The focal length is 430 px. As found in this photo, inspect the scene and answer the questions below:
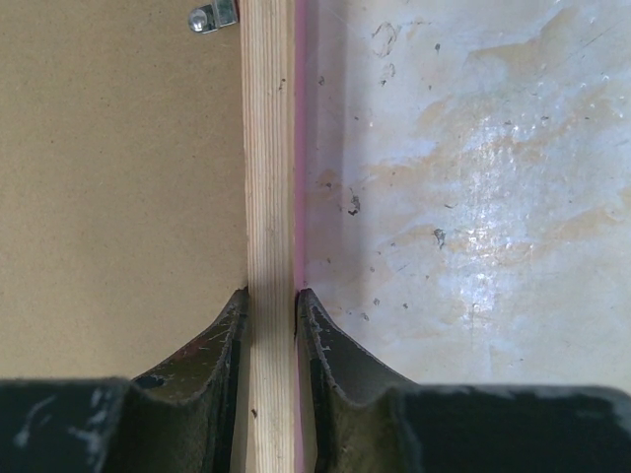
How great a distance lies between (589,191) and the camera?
136mm

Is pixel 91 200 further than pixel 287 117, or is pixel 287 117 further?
pixel 91 200

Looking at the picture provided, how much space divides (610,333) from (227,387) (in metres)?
0.137

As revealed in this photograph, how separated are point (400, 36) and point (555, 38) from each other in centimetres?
4.3

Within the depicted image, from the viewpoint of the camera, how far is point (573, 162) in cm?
13.4

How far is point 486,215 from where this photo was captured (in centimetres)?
14.2

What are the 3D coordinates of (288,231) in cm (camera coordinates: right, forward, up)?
(-0.9, 13.8, 0.2)

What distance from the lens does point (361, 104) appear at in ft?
0.450

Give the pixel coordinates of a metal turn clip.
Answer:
(212, 16)

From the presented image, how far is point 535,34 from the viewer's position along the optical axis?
0.126 meters

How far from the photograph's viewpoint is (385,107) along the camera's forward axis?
137 mm

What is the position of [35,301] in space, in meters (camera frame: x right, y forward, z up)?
(-0.120, 0.174, -0.028)

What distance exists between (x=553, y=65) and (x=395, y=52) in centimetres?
4.5

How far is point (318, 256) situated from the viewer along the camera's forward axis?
153mm

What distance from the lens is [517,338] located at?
152 mm

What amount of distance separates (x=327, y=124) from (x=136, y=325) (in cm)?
11.1

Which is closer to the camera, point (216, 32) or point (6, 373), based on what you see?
point (216, 32)
